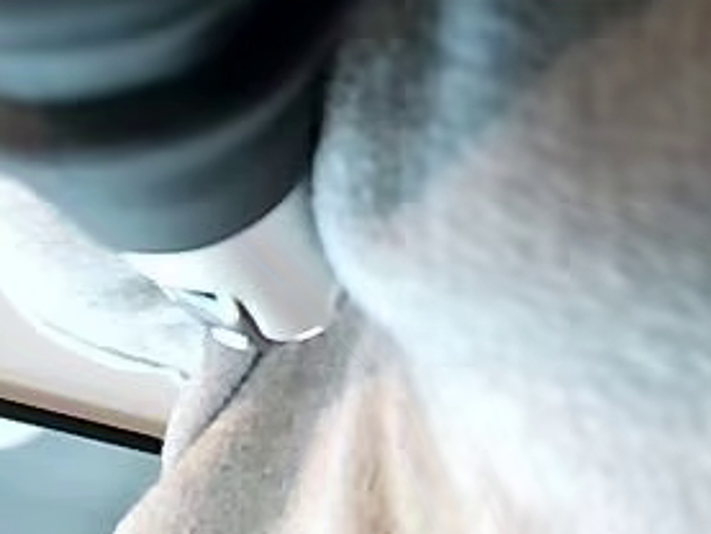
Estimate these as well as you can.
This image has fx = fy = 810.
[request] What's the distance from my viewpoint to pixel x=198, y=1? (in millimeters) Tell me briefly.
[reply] From the viewpoint of this photo, pixel x=198, y=1 is 59 mm away.
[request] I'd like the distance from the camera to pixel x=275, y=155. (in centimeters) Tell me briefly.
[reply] Pixel x=275, y=155 appears at a camera distance of 8.2 cm.
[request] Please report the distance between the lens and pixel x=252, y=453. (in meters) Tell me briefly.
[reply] The camera is separated from pixel x=252, y=453 by 0.128 m.
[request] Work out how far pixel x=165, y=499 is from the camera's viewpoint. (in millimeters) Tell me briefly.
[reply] Pixel x=165, y=499 sits 132 mm from the camera.
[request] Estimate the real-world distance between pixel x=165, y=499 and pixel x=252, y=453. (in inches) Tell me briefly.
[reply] The actual distance between pixel x=165, y=499 and pixel x=252, y=453 is close to 0.6 in.
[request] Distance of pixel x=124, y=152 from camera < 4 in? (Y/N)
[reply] Y
